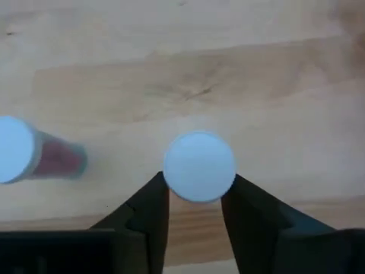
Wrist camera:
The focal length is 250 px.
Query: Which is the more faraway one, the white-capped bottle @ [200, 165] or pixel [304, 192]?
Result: Pixel [304, 192] is deeper.
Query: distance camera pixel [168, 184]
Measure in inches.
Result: Looks like 3.3 inches.
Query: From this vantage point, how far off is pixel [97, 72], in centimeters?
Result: Maybe 16.0 centimeters.
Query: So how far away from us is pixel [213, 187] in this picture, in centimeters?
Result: Estimated at 8.3 centimeters.
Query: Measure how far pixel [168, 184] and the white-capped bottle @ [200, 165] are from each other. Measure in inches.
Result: Close to 0.5 inches.
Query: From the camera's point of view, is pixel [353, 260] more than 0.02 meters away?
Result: Yes.
